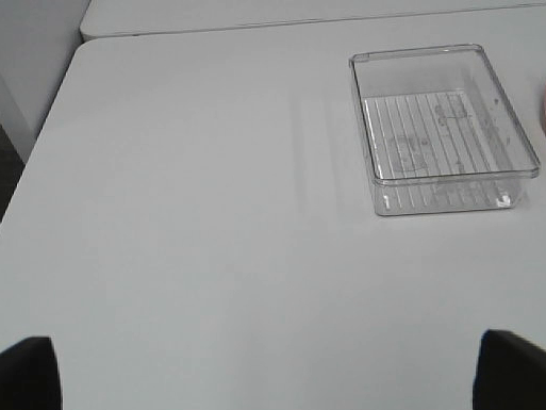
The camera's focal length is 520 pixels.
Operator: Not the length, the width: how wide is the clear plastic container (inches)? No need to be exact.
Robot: 5in
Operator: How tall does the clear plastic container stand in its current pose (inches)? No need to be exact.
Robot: 2in
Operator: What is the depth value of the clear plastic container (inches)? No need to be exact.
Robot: 21in
